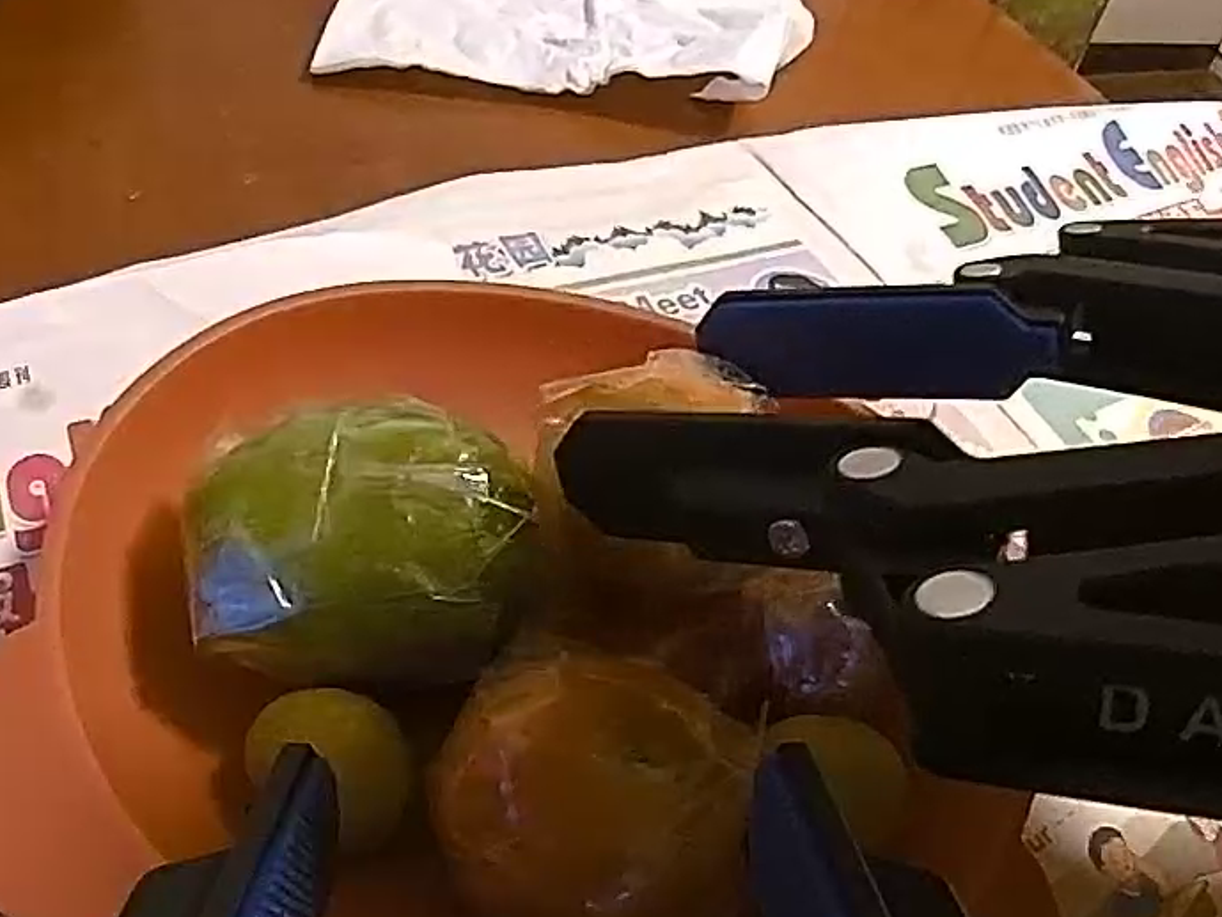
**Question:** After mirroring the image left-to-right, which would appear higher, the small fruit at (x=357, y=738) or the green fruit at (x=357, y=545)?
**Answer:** the green fruit

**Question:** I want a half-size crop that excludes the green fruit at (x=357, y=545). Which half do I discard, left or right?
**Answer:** left

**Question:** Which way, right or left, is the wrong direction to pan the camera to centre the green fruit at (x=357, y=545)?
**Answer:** right

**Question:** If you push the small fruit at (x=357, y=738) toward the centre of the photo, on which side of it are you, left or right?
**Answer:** left

